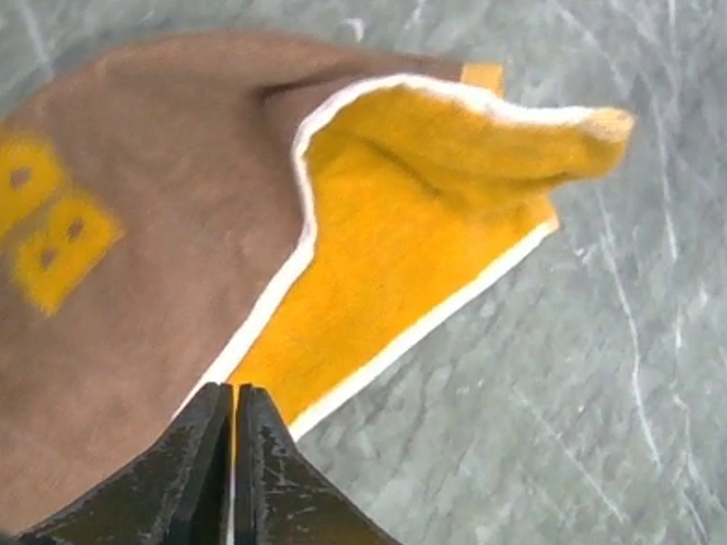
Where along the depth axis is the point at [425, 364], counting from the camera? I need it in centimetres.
The depth is 31.8 centimetres.
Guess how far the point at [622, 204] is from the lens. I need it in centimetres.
The camera is 39.8 centimetres from the point at [622, 204].
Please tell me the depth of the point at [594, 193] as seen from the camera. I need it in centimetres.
It's roughly 38.9 centimetres from the lens.
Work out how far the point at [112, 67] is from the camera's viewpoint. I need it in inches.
Estimated at 9.8 inches.
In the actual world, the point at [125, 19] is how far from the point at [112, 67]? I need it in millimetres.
Roughly 37 millimetres.
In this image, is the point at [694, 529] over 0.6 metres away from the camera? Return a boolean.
false
